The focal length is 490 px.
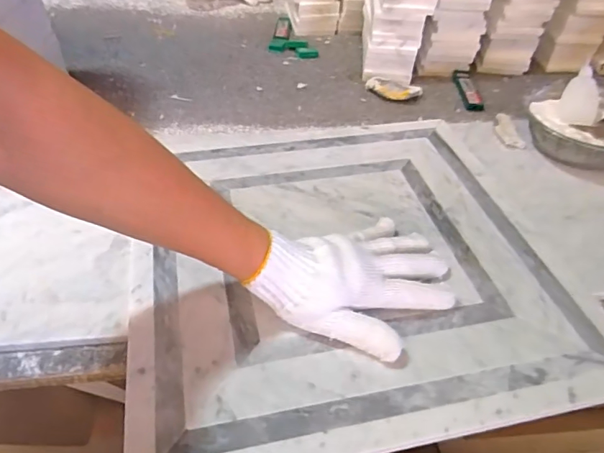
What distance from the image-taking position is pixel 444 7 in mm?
732

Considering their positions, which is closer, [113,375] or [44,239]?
[113,375]

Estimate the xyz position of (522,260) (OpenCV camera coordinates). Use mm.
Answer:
(212, 33, 467)

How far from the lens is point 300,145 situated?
1.962 feet

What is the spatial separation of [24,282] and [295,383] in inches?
10.47

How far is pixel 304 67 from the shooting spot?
801 millimetres

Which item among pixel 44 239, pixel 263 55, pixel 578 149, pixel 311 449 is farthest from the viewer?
pixel 263 55

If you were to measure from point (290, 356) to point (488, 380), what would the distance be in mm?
152

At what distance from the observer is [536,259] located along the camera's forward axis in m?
0.470

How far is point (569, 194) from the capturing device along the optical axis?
55.8 centimetres

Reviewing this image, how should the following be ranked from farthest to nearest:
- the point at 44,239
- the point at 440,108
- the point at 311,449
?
1. the point at 440,108
2. the point at 44,239
3. the point at 311,449

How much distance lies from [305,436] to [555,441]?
0.883 m

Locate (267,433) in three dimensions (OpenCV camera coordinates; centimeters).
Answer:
(-2.4, 14.2, 33.3)

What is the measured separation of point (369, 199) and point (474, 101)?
12.23 inches

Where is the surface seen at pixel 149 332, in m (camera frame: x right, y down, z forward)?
(-0.122, 0.085, 0.388)

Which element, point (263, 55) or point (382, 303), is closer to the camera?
point (382, 303)

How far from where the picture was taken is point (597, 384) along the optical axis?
1.215 ft

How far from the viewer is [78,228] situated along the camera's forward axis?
492 mm

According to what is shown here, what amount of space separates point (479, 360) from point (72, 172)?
0.319m

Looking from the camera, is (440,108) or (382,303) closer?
(382,303)

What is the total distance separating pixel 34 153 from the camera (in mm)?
262

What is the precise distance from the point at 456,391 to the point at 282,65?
0.606m

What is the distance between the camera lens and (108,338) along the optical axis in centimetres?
39.9
